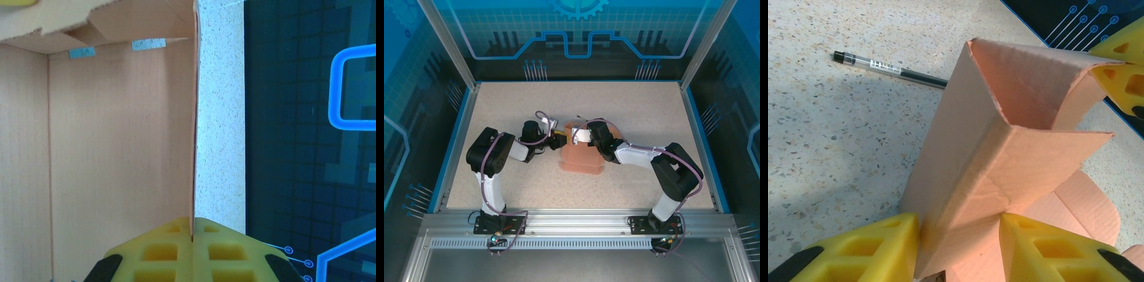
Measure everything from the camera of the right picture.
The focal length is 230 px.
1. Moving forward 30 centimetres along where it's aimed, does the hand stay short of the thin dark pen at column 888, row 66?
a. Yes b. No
b. No
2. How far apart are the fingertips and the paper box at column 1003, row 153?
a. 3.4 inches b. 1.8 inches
b. 1.8 inches
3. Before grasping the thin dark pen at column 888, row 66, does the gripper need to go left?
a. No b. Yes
b. Yes
